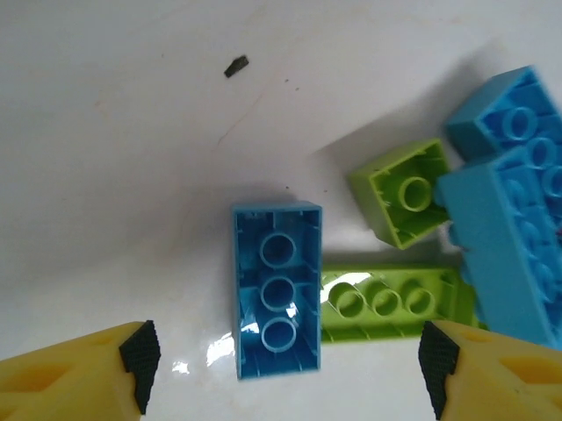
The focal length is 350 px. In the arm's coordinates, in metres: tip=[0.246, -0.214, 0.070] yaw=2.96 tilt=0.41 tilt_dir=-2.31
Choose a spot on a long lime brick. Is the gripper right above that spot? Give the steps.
Long lime brick: pixel (391, 303)
Where the gripper would land: (267, 297)
Error right in the image ≈ 0.056 m
Error up in the image ≈ -0.012 m
Image right, in the arm's axes = (cos(yaw), sin(yaw)) = (cos(2.96), sin(2.96)) = (-0.984, 0.181)
Image up, in the arm's axes = (-sin(yaw), cos(yaw)) = (-0.181, -0.984)
Move = error right * image right + error up * image up = 0.056 * (-0.984, 0.181) + (-0.012) * (-0.181, -0.984) = (-0.053, 0.022) m
Target = tip + move = (0.246, -0.214) + (-0.053, 0.022) = (0.193, -0.192) m
Length of the move = sqrt((-0.053)^2 + 0.022^2) = 0.057 m
Lined up (within 0.02 m)? 0.057 >= 0.02, so no
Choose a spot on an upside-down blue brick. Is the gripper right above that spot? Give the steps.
Upside-down blue brick: pixel (277, 301)
Where the gripper would land: (267, 297)
Error right in the image ≈ 0.003 m
Error up in the image ≈ -0.002 m
Image right, in the arm's axes = (cos(yaw), sin(yaw)) = (cos(2.96), sin(2.96)) = (-0.984, 0.181)
Image up, in the arm's axes = (-sin(yaw), cos(yaw)) = (-0.181, -0.984)
Move = error right * image right + error up * image up = 0.003 * (-0.984, 0.181) + (-0.002) * (-0.181, -0.984) = (-0.003, 0.003) m
Target = tip + move = (0.246, -0.214) + (-0.003, 0.003) = (0.243, -0.211) m
Length of the move = sqrt((-0.003)^2 + 0.003^2) = 0.004 m
Lined up (within 0.02 m)? 0.004 < 0.02, so yes
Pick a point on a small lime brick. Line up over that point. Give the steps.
Small lime brick: pixel (406, 189)
Where the gripper would land: (267, 297)
Error right in the image ≈ 0.057 m
Error up in the image ≈ 0.037 m
Image right, in the arm's axes = (cos(yaw), sin(yaw)) = (cos(2.96), sin(2.96)) = (-0.984, 0.181)
Image up, in the arm's axes = (-sin(yaw), cos(yaw)) = (-0.181, -0.984)
Move = error right * image right + error up * image up = 0.057 * (-0.984, 0.181) + 0.037 * (-0.181, -0.984) = (-0.063, -0.026) m
Target = tip + move = (0.246, -0.214) + (-0.063, -0.026) = (0.183, -0.240) m
Length of the move = sqrt((-0.063)^2 + (-0.026)^2) = 0.068 m
Already lined up (within 0.02 m)? 0.068 >= 0.02, so no
